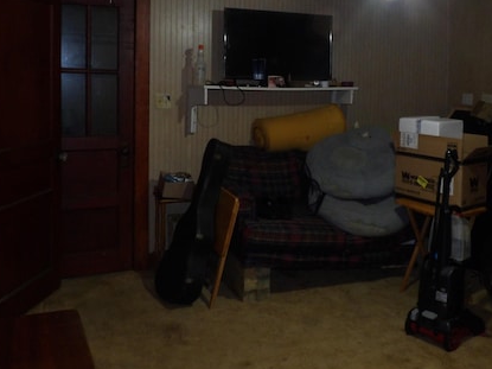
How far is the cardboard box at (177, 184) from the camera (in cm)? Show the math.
Opposite edges: (156, 186), (194, 185)
Actual size ~ 28.0 cm
Size in pixels = sqrt((194 - 156)**2 + (186 - 185)**2) = 38 px
Focal length ~ 530 px
Distance = focal length * actual size / size in pixels = 530 * 28.0 / 38 = 390.5 cm
